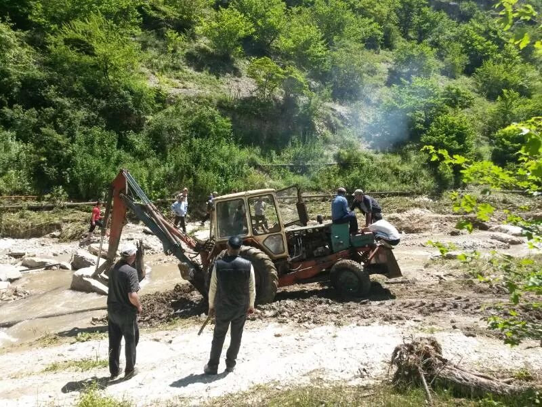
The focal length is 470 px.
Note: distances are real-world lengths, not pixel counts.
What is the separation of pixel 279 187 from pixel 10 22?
17780 millimetres

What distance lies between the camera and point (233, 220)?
8836mm

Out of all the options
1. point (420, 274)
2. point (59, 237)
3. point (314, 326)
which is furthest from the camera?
point (59, 237)

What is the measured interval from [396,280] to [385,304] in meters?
1.94

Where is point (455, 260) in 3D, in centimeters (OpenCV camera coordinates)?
(451, 140, 1145)

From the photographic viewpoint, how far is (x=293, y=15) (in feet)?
135

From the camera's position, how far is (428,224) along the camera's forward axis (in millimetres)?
17391

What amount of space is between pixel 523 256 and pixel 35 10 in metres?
26.6

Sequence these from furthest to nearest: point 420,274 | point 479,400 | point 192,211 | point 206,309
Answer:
point 192,211 → point 420,274 → point 206,309 → point 479,400

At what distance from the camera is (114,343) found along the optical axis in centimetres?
588

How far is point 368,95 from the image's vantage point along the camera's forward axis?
111ft

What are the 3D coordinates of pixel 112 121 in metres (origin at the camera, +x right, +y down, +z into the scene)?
(-7.97, -4.11, 23.62)

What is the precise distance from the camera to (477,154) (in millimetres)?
28219

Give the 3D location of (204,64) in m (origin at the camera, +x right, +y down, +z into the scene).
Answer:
(-4.48, -9.45, 31.84)

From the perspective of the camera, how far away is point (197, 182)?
21281 mm

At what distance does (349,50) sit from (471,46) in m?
21.4

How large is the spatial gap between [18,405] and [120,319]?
138cm

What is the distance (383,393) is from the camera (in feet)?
16.0

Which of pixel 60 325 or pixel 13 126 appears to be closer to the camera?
pixel 60 325

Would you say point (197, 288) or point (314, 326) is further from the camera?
point (197, 288)

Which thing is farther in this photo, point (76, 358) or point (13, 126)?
point (13, 126)

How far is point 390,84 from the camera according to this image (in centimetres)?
3781

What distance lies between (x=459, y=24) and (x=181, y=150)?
47.7 meters
